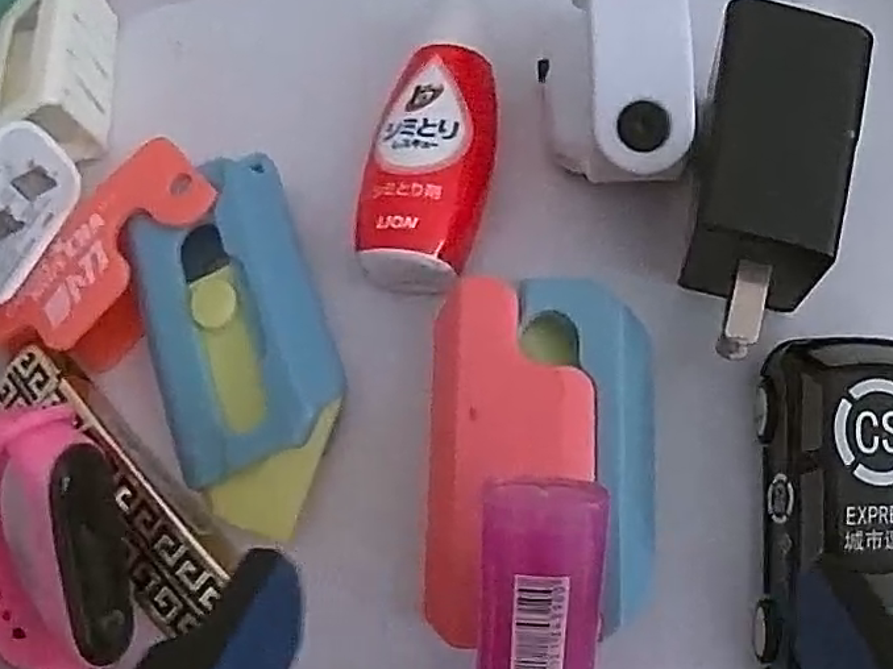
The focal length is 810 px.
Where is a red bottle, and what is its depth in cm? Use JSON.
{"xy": [435, 141], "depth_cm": 16.4}
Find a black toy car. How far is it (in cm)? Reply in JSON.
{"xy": [844, 433], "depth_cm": 13.5}
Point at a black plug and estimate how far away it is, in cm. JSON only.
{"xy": [793, 70], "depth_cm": 14.2}
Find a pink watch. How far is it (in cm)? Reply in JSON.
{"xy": [69, 557], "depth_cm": 12.8}
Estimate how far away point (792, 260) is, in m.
0.142
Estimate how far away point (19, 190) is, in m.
0.152
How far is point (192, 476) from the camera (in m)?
0.151
